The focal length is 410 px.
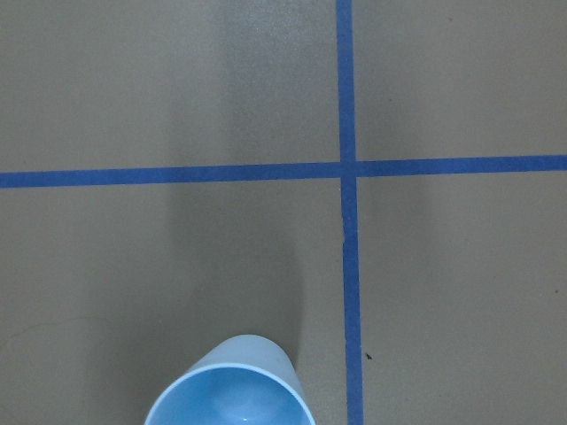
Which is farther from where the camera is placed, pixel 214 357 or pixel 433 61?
pixel 433 61

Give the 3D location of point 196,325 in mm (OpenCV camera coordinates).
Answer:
(-55, 72, 258)

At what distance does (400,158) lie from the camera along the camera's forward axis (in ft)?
0.850

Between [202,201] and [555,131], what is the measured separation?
228mm

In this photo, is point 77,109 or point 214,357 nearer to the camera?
point 214,357

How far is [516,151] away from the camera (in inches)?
10.17

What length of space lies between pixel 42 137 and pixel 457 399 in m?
0.311

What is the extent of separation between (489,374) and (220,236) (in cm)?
19.1

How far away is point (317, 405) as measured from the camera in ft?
0.843

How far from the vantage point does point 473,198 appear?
0.847ft

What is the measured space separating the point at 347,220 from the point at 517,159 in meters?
0.114

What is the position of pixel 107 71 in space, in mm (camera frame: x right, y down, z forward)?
(-113, -90, 261)

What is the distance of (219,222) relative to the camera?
0.850 ft

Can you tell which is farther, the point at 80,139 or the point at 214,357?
the point at 80,139

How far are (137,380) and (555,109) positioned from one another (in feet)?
1.034

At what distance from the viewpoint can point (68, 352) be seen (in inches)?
10.17

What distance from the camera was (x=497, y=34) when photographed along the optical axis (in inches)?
10.21

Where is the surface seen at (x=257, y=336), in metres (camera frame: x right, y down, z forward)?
(-0.016, 0.077, 0.251)

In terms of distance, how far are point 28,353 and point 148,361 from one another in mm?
77

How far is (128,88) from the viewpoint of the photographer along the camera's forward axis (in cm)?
26.1

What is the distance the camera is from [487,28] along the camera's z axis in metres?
0.260
